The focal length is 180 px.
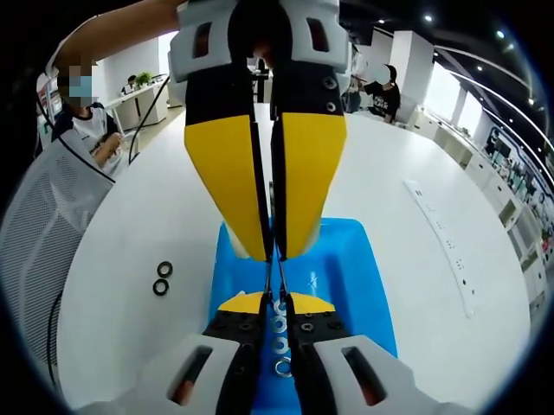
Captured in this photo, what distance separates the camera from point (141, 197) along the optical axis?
0.736 feet

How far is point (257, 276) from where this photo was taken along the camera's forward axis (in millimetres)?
165

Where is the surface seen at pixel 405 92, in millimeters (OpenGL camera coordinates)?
(2545, 2397, -2398)

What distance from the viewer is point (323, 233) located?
162mm

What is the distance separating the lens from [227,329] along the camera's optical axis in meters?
0.07

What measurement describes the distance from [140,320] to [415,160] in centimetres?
64.7

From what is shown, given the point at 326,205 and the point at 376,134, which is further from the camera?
the point at 376,134

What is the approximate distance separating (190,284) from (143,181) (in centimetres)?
21.5

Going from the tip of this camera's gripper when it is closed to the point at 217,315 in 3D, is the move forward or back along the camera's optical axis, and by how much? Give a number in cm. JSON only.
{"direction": "back", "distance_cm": 4.9}

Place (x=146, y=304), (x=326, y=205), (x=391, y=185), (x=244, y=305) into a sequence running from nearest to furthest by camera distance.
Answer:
(x=244, y=305)
(x=146, y=304)
(x=326, y=205)
(x=391, y=185)

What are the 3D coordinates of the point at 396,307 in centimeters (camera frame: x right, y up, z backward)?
(12.6, -10.2, -14.5)

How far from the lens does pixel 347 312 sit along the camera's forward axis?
0.459 feet

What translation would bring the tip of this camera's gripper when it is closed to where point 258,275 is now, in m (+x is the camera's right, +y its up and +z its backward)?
(-0.023, 0.001, -0.040)

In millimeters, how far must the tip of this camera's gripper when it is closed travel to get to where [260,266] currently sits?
51

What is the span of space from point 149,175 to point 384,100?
2.12 metres

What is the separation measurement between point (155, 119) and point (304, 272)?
3490mm

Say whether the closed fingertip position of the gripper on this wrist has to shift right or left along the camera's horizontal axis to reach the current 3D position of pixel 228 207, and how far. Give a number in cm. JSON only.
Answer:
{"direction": "left", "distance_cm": 1.9}

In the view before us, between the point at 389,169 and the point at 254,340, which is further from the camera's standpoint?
the point at 389,169

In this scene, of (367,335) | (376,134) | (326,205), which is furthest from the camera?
(376,134)

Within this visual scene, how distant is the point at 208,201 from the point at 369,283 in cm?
20.7

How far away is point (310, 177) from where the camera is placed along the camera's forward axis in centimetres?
5.5

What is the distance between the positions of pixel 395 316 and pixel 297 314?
140mm

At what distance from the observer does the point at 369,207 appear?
0.25m

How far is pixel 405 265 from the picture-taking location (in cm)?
18.1

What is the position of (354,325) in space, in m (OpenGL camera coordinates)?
(0.066, -0.099, -0.127)

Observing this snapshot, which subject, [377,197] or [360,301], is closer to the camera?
[360,301]

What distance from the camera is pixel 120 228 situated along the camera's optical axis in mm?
181
